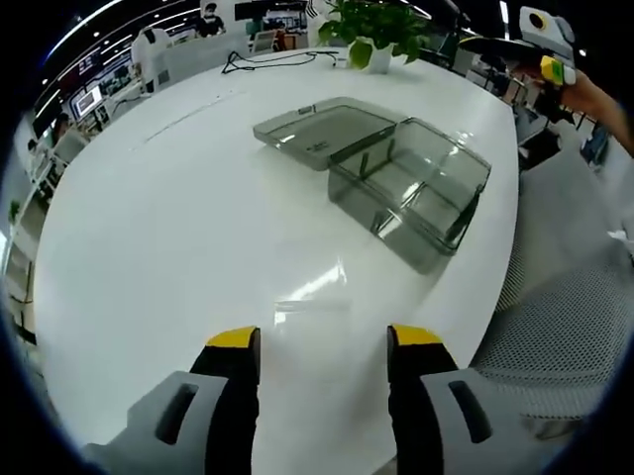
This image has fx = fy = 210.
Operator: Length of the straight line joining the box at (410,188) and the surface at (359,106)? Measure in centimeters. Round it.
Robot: My estimate is 15 cm.
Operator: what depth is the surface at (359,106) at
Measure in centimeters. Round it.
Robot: Somewhere near 26 cm.
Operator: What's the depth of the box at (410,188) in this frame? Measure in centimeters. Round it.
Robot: Depth: 21 cm.
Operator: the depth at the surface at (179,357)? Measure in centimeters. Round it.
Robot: 11 cm, roughly.
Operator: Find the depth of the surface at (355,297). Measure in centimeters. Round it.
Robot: It's roughly 14 cm from the lens.
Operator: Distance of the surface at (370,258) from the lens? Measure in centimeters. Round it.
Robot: About 16 cm from the camera.
